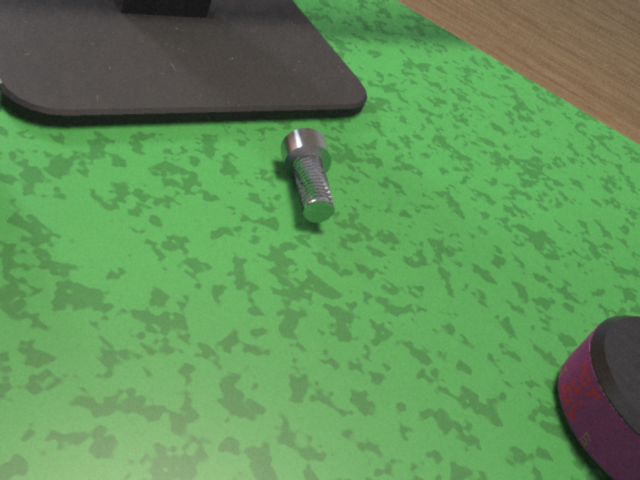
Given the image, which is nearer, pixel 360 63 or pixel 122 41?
pixel 122 41

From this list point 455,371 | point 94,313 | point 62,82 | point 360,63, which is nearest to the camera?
point 94,313

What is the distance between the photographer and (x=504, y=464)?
0.987ft

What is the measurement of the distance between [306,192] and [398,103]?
0.515 feet

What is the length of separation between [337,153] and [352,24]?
0.172 metres

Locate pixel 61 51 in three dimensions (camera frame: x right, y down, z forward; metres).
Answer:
(-0.133, -0.097, 0.379)

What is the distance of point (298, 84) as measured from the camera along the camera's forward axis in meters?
0.440

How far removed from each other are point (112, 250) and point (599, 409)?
0.214 metres

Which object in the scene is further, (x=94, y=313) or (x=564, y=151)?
(x=564, y=151)

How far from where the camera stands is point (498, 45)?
2.781 meters

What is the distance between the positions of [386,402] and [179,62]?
22.4 cm

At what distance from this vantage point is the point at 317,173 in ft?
1.201

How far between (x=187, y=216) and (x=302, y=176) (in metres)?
0.062

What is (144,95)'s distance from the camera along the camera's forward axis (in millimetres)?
378

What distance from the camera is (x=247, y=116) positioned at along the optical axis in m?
0.407

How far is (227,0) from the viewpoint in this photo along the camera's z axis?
0.485m

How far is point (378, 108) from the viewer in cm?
47.4

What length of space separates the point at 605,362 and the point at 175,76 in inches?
10.20

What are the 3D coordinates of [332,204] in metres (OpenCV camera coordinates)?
(0.006, -0.017, 0.354)

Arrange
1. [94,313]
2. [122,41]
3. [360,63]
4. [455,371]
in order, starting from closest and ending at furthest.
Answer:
1. [94,313]
2. [455,371]
3. [122,41]
4. [360,63]

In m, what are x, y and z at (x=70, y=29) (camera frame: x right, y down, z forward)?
(-0.134, -0.113, 0.397)

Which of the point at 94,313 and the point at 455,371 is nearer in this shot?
the point at 94,313

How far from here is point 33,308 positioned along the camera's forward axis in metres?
0.275
